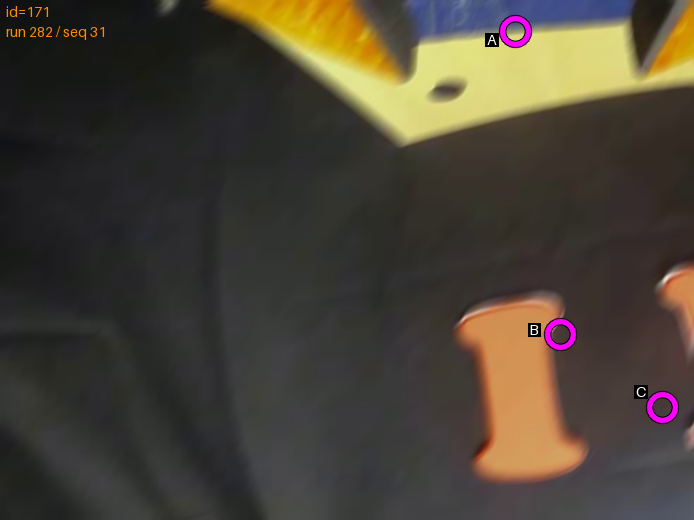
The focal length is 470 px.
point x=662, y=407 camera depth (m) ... 0.50
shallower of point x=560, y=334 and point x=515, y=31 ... point x=515, y=31
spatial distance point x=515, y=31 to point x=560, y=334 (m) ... 0.50
